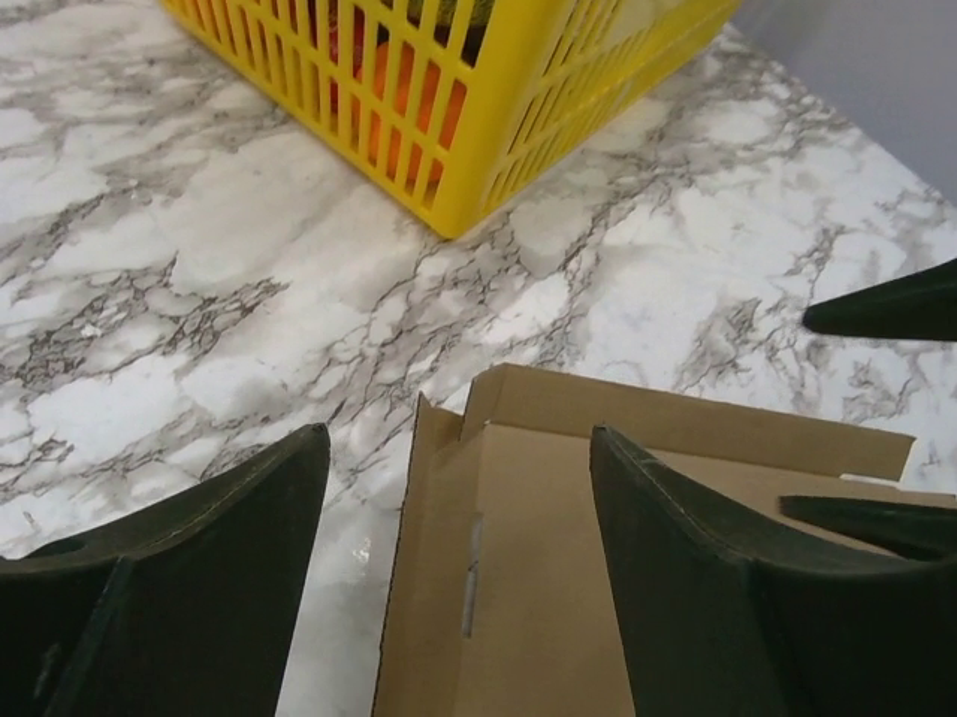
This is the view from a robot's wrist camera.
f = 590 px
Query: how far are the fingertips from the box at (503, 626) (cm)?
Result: about 13.1 centimetres
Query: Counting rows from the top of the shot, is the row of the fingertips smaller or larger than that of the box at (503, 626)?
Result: smaller
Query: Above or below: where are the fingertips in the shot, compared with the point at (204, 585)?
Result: above
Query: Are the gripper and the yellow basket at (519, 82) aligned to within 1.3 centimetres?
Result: no
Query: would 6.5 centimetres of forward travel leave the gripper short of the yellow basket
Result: yes
